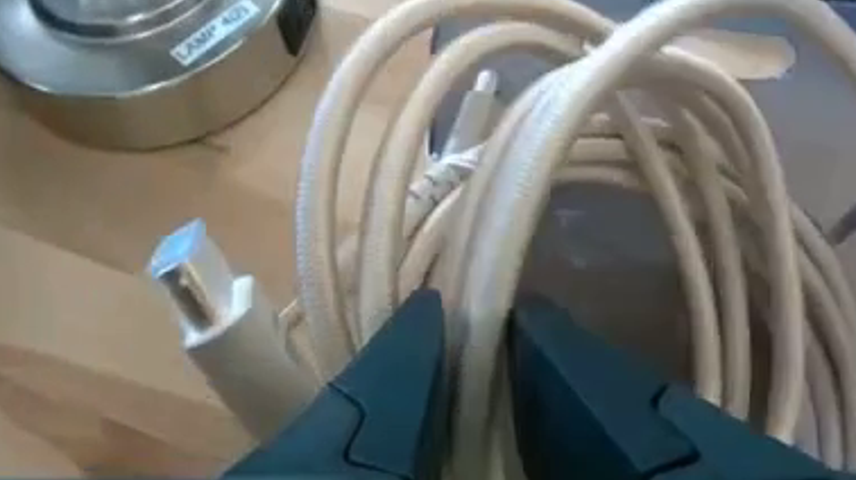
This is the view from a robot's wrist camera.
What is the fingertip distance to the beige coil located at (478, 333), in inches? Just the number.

0.5

